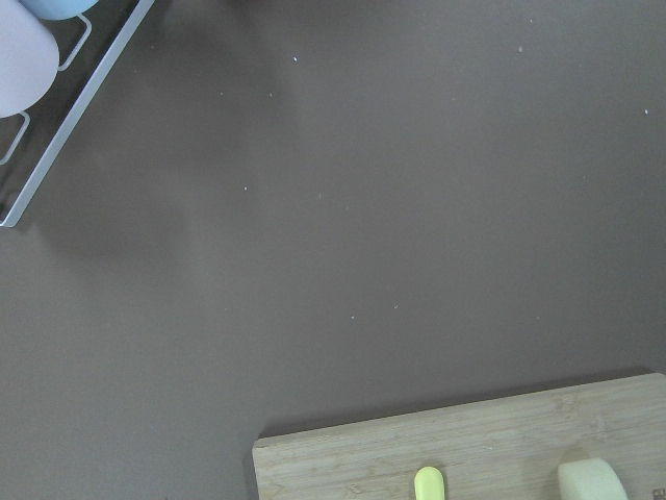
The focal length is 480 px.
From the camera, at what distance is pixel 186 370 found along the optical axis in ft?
1.271

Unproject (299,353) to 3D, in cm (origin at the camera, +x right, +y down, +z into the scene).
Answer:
(-2.7, 8.1, 38.8)

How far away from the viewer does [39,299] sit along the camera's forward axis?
38.7 cm

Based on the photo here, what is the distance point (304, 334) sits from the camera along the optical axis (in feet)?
1.273

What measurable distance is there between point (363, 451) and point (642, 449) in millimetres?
216

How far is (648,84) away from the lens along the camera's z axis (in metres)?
0.391

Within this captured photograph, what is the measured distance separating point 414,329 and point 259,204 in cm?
16.0

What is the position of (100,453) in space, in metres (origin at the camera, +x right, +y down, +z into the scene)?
(-0.186, 0.161, 0.386)

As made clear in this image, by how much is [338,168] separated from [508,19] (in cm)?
18.3

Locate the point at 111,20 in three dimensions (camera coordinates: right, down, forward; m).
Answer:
(-0.176, -0.184, 0.382)

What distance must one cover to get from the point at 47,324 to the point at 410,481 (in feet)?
1.023

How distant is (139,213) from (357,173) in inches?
6.99

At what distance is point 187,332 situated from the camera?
0.388 meters

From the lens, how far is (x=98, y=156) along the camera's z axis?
0.389 meters

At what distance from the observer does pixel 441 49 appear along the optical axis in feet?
1.282

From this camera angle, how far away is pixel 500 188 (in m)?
0.390

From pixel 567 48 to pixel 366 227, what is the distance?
8.59 inches

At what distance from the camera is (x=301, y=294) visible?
0.388m
